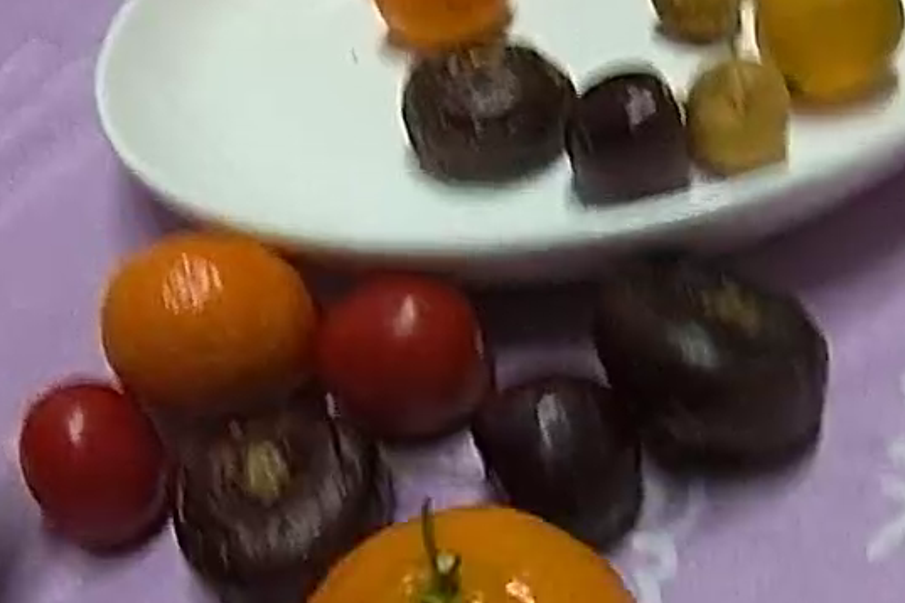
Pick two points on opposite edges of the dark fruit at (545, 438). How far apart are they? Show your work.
True size ≈ 3.0 cm
Endpoints: (481, 406), (642, 488)
Size in the image = √((642 − 481)² + (488 − 406)²) = 181 px
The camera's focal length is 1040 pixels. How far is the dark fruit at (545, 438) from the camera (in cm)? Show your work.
Depth = focal length × true size ÷ size in the image = 1040 × 3.0 ÷ 181 = 17.2 cm
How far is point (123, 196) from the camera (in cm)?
28.0
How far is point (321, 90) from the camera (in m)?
0.282
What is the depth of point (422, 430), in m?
0.195
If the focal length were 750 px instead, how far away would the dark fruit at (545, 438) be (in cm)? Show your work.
Depth = focal length × true size ÷ size in the image = 750 × 3.0 ÷ 181 = 12.4 cm
